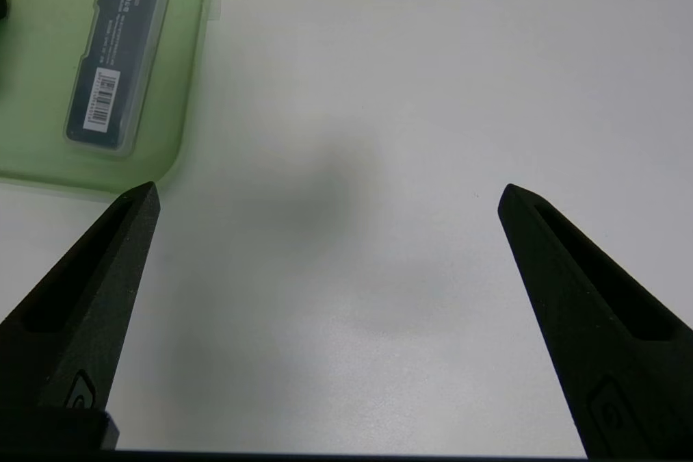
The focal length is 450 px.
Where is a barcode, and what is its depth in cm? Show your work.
Position in the image: (101, 101)
Opposite edges: (94, 130), (108, 69)
Apparent size = √((108 − 94)² + (130 − 69)²) = 63 px
Physical size ≈ 3.4 cm
Depth = focal length × physical size / apparent size = 450 × 3.4 / 63 = 24.3 cm
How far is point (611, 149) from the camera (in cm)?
25.1
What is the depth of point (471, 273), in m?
0.247
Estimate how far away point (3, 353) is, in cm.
6.6
